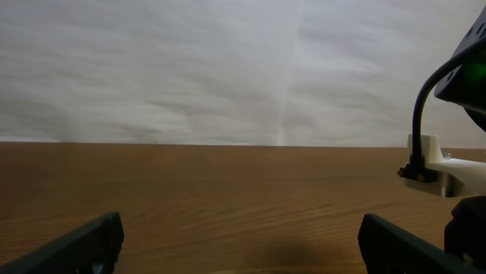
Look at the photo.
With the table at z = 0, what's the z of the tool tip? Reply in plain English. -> To bring its tips level with the table, the hand must descend 21.3 cm.
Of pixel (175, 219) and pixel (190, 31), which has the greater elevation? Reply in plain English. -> Of pixel (175, 219) and pixel (190, 31), pixel (190, 31) is higher.
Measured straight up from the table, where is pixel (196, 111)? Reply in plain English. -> Relative to the table, the height of pixel (196, 111) is 9.4 cm.
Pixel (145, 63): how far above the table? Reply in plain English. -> Measured up from the table, pixel (145, 63) is at 20.4 cm.
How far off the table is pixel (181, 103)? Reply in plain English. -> Measured up from the table, pixel (181, 103) is at 11.2 cm.
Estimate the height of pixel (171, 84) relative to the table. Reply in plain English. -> Pixel (171, 84) is 15.9 cm above the table.
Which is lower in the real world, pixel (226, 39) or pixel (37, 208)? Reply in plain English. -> Of pixel (226, 39) and pixel (37, 208), pixel (37, 208) is lower.
